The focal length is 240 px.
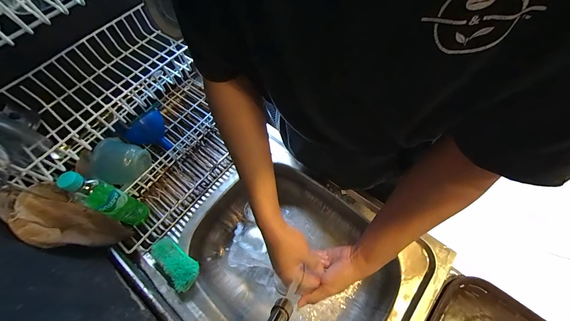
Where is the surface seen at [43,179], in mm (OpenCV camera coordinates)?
(-419, 32, 421)

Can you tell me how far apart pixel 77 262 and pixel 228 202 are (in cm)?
32.7

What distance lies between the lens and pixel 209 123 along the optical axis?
68.5 cm

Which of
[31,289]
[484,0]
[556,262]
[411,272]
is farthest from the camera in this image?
[556,262]

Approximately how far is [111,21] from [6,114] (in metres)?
0.276

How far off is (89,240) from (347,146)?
50.8cm

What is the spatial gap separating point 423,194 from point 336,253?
21.3cm

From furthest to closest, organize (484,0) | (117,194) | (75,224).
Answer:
(117,194) > (75,224) > (484,0)

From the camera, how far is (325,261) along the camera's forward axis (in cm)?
49.5

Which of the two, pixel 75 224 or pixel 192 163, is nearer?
pixel 75 224

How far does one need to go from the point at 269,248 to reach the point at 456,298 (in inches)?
17.09

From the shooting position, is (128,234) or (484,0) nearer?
(484,0)

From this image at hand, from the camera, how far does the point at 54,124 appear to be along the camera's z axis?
510 mm

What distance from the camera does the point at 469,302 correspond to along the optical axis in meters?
0.514

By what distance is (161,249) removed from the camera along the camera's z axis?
54.8 cm

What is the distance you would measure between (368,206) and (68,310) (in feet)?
1.889

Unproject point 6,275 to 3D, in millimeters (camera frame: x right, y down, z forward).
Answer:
(-342, 141, 298)

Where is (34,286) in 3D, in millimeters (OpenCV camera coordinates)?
(-320, 162, 310)

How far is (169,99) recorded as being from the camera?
747 millimetres

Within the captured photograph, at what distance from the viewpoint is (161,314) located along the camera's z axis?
460mm

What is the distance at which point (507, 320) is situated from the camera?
0.503 m

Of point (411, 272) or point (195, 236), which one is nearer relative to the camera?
point (411, 272)

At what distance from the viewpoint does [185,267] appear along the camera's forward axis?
524mm
